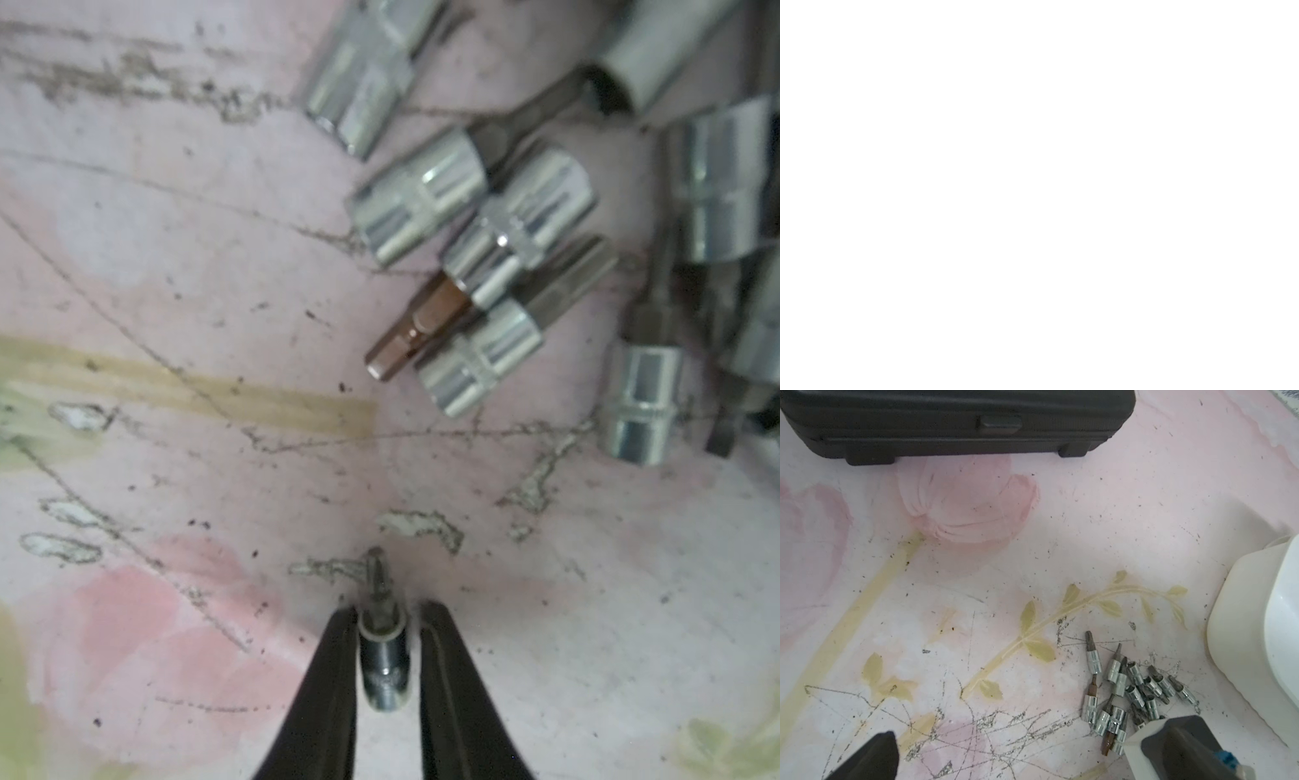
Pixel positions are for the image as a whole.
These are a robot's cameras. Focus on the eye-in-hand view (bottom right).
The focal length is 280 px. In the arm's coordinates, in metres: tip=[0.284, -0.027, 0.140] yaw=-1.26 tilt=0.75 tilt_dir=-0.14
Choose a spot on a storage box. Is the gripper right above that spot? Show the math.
Storage box: pixel (1244, 655)
Going straight down, the gripper lands at: (967, 693)
Gap right in the image: about 0.240 m
Gap up in the image: about 0.024 m
Image right, in the arm's axes = (cos(yaw), sin(yaw)) = (cos(-1.26), sin(-1.26)) = (0.306, -0.952)
Image up, in the arm's axes = (-sin(yaw), cos(yaw)) = (0.952, 0.306)
Move = gap right * image right + gap up * image up = 0.240 * (0.306, -0.952) + 0.024 * (0.952, 0.306) = (0.096, -0.221) m
Goal = tip + move = (0.284, -0.027) + (0.096, -0.221) = (0.380, -0.248) m
Length of the move = sqrt(0.096^2 + (-0.221)^2) = 0.241 m
Lined up (within 0.02 m)? 0.241 >= 0.02, so no
